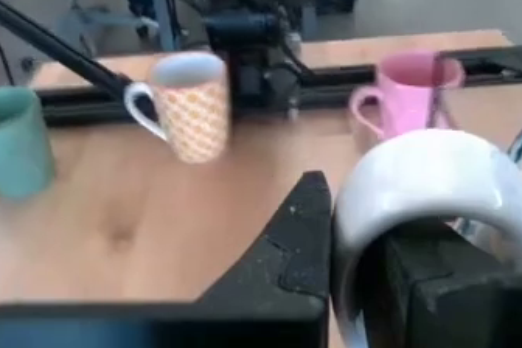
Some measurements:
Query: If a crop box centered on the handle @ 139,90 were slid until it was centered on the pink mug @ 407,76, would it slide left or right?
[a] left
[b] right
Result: [b] right
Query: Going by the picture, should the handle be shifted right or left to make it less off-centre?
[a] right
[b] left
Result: [a] right
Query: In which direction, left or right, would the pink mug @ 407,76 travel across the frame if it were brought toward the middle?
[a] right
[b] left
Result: [b] left
